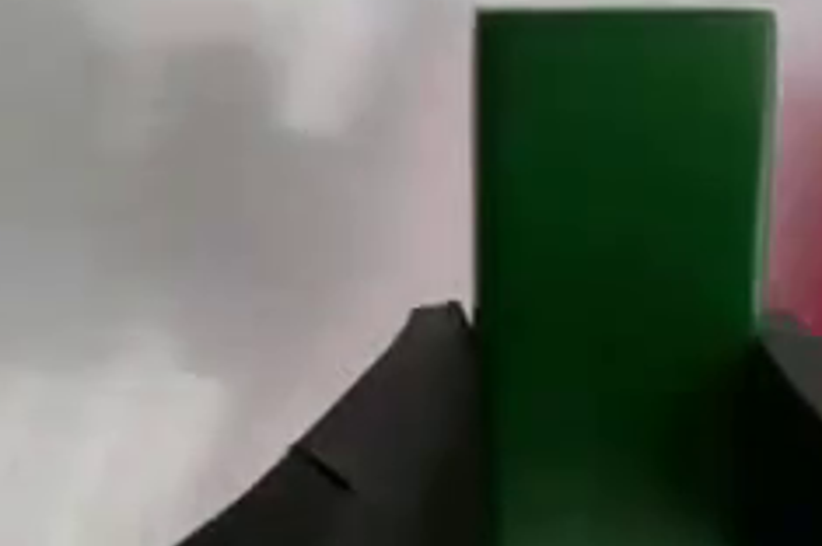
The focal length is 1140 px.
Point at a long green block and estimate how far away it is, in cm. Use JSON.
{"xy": [624, 376], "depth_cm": 8.9}
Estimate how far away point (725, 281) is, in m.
0.089
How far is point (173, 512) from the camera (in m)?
0.180
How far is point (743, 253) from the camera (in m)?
0.089
